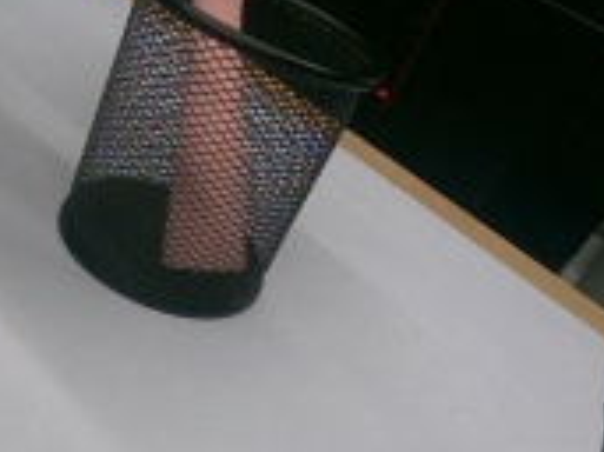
(1) Can you tell how far pixel 249,220 is from the camera?
Solution: 25.9 cm
(2) Can you tell how far pixel 418,319 is from the camera?
Solution: 34.4 cm
(3) Can you tell how far pixel 415,121 is from the camera?
Solution: 189.6 cm
(4) Can you tell how far pixel 344,1 is from the camera?
Solution: 165.1 cm
(5) Can you tell how far pixel 573,1 is from the camera?
Solution: 152.0 cm
(6) Can you tell how far pixel 284,323 is from the camera?
Solution: 29.2 cm
